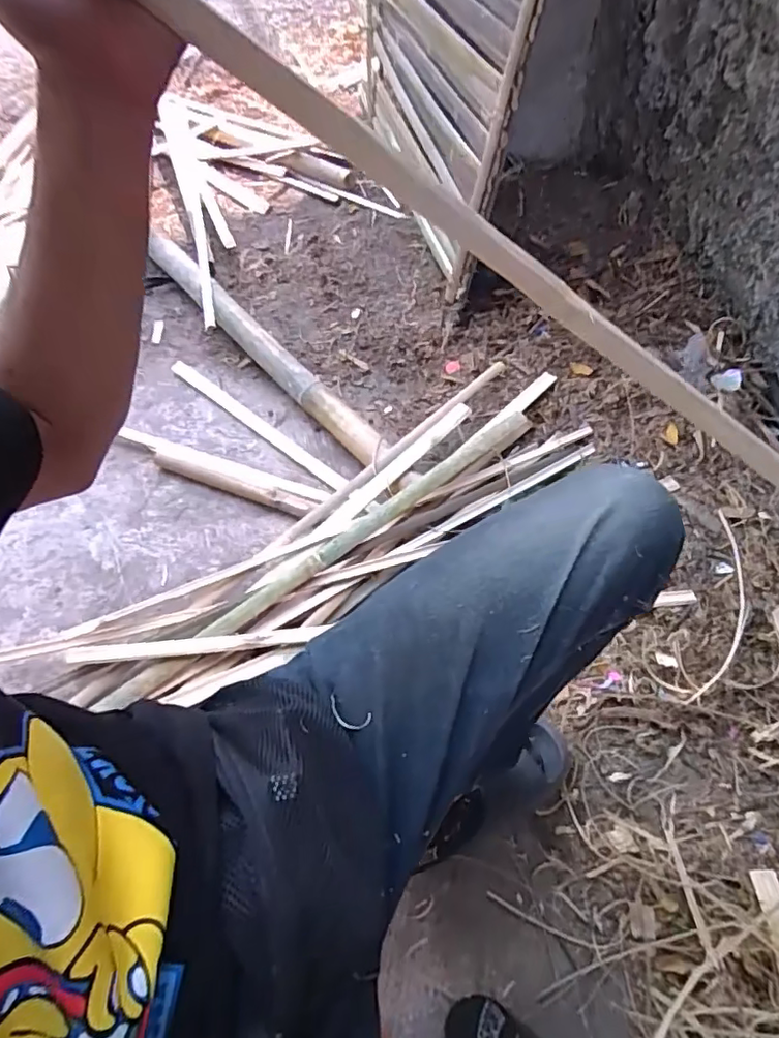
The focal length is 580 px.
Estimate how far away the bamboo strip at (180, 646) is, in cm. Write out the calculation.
Edge pixels: (64, 658), (320, 635)
True span ~ 36.6 cm
Span in pixels = sqrt((320 - 64)**2 + (658 - 635)**2) = 257 px
Depth = focal length * true span / span in pixels = 580 * 36.6 / 257 = 82.6 cm
